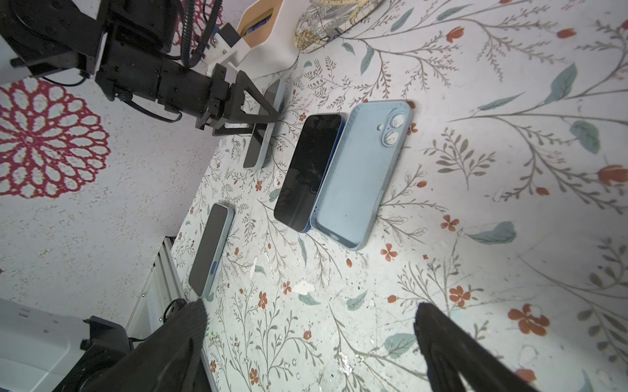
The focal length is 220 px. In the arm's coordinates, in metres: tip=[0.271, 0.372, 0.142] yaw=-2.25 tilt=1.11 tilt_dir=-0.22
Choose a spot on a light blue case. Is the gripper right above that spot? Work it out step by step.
Light blue case: pixel (354, 185)
Going straight down, the gripper lands at: (409, 311)
Gap right in the picture ≈ -0.033 m
Gap up in the picture ≈ 0.115 m
Picture right, in the arm's axes = (cos(yaw), sin(yaw)) = (cos(-2.25), sin(-2.25)) = (-0.628, -0.778)
Picture up, in the arm's axes = (-sin(yaw), cos(yaw)) = (0.778, -0.628)
Move = gap right · picture right + gap up · picture up = -0.033 · (-0.628, -0.778) + 0.115 · (0.778, -0.628) = (0.110, -0.047) m
Goal = tip + move = (0.271, 0.372) + (0.110, -0.047) = (0.381, 0.325) m
Length of the move = √(0.110² + (-0.047)²) = 0.120 m
Lined up (within 0.02 m)? 0.120 ≥ 0.02, so no
